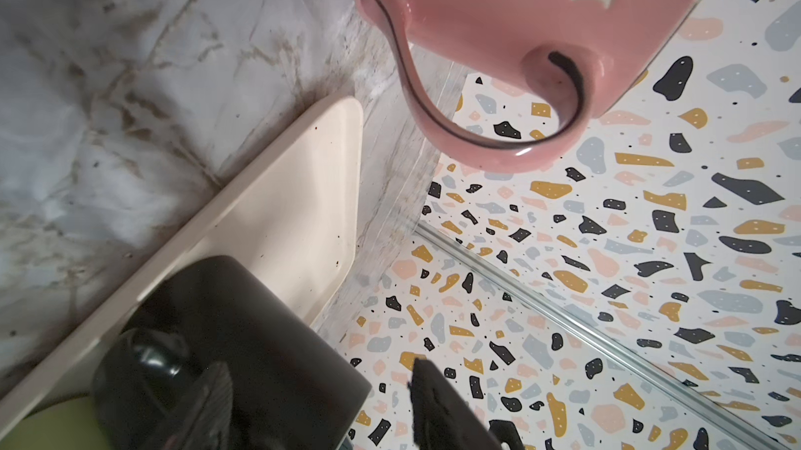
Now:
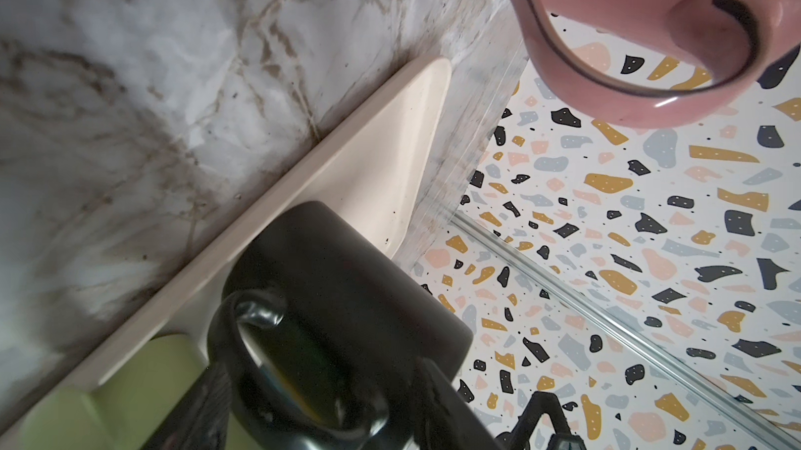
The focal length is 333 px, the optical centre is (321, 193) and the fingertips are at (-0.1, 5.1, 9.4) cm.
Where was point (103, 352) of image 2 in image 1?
out of view
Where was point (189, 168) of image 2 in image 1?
[52, 240]
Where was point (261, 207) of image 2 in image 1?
[152, 267]
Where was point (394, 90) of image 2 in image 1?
[296, 133]
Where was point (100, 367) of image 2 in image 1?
out of view
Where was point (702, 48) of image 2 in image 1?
[548, 96]
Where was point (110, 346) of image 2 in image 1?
out of view
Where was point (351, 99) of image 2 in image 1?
[253, 144]
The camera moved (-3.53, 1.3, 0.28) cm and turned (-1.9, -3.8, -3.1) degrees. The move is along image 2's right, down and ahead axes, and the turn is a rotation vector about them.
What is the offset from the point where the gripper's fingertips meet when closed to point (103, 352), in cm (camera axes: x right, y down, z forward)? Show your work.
Match in image 1: out of view, so can't triangulate
Depth ≈ 11.2 cm
Right of the camera ≈ -7.3 cm
Down from the camera ≈ 5.0 cm
From the fingertips = (right, down, depth) − fingertips = (-7.3, 5.0, 11.2) − (-0.1, 5.1, 9.4) = (-7.2, -0.1, 1.8) cm
Is that point where the fingertips would close? no
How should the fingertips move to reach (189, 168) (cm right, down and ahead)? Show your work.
Match in image 1: (52, 240)
Lens distortion: small
Without the rotation = (52, 240) rotated by (1.9, 3.8, 3.1) degrees = (86, 214)
Shift in x = 86 − 189 = -103 px
Pixels from centre = 86 − 321 = -235 px
Depth = (focal length × move right − pixels from centre × move ahead) / shift = (333 × (-3.53) − (-235) × 0.28) / (-103) = (-1175.49 − (-65.8)) / (-103) = -1109.69 / (-103) = 10.8 cm
Right of the camera = (x − centre x) × depth / focal length = (189 − 321) × 10.8 / 333 = -4.3 cm
Down from the camera = (y − centre y) × depth / focal length = (168 − 193) × 10.8 / 333 = -0.8 cm
From the fingertips = (right, down, depth) − fingertips = (-4.3, -0.8, 10.8) − (-0.1, 5.1, 9.4) = (-4.2, -5.9, 1.4) cm
Is that point where the fingertips would close? no
